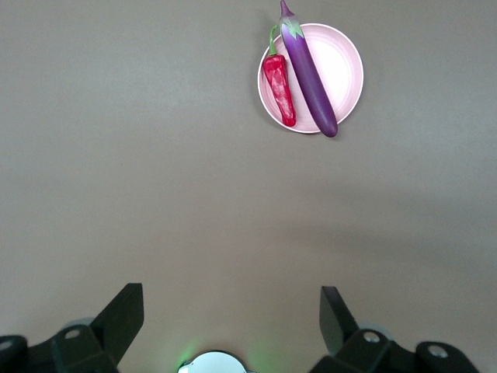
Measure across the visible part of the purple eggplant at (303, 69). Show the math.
Actual size ≈ 3.6 cm
Edges: (295, 73), (314, 65)
Size in pixels = √((314 − 295)² + (73 − 65)²) = 21 px
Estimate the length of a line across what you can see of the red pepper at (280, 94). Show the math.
Actual size ≈ 15.6 cm
Edges: (269, 44), (288, 126)
Size in pixels = √((288 − 269)² + (126 − 44)²) = 84 px
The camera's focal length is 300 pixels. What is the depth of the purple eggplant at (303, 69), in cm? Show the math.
Distance = focal length × actual size / size in pixels = 300 × 3.6 / 21 = 51.4 cm
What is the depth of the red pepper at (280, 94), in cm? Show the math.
Distance = focal length × actual size / size in pixels = 300 × 15.6 / 84 = 55.7 cm
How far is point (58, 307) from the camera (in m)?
0.713
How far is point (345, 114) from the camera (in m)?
0.580
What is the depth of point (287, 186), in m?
0.631
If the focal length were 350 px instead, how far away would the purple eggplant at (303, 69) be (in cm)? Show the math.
Distance = focal length × actual size / size in pixels = 350 × 3.6 / 21 = 60.0 cm
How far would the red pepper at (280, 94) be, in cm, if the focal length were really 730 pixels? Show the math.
Distance = focal length × actual size / size in pixels = 730 × 15.6 / 84 = 135.6 cm
